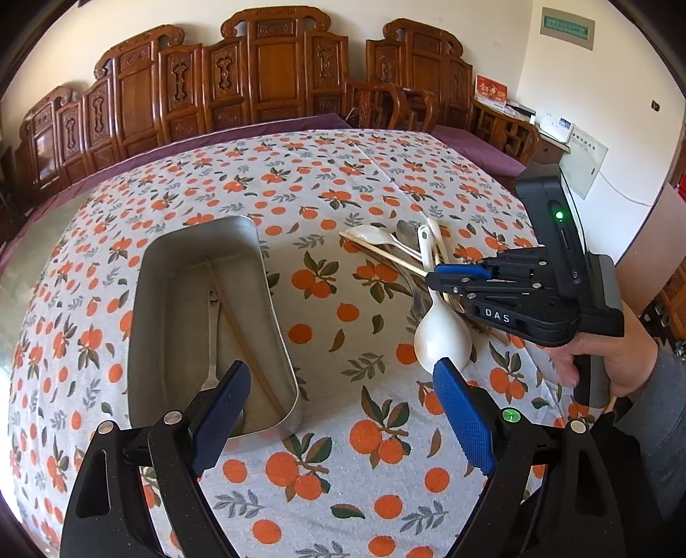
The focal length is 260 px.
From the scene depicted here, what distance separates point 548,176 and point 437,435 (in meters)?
0.195

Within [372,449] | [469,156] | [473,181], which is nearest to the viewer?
[372,449]

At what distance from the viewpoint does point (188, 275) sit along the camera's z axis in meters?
0.258

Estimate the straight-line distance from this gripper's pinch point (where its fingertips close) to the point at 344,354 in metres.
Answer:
0.090

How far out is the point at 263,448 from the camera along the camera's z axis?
163 millimetres

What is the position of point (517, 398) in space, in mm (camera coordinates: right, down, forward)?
(166, 101, 196)

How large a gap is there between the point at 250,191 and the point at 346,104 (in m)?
1.029

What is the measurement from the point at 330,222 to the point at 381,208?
0.084m

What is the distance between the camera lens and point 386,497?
0.145 metres

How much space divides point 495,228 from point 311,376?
361 millimetres

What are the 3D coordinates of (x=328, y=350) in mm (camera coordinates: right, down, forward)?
(-12, 49, 220)

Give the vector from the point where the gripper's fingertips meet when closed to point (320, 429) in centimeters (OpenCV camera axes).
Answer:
(-1.7, 6.7, 4.7)

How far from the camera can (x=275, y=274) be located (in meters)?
0.269

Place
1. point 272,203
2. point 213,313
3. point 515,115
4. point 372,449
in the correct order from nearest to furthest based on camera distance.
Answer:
point 372,449
point 213,313
point 272,203
point 515,115

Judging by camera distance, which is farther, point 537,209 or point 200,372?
point 200,372

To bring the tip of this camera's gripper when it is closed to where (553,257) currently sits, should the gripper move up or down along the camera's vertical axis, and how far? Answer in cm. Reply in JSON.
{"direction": "up", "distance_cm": 5.5}

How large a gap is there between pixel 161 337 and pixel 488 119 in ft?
5.563

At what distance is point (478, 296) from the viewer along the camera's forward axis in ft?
0.573

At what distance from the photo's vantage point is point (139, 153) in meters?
0.843

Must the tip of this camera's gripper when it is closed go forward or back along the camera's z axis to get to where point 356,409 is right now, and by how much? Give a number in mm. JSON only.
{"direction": "forward", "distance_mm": 59}

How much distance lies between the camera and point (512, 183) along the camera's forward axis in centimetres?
95.2

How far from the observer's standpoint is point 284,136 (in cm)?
55.4

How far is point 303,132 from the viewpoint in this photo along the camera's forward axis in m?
0.580

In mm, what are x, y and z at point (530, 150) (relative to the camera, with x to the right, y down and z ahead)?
(942, -709, 932)

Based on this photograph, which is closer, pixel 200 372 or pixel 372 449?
pixel 372 449

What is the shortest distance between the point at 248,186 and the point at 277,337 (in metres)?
0.282

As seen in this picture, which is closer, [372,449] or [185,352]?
[372,449]
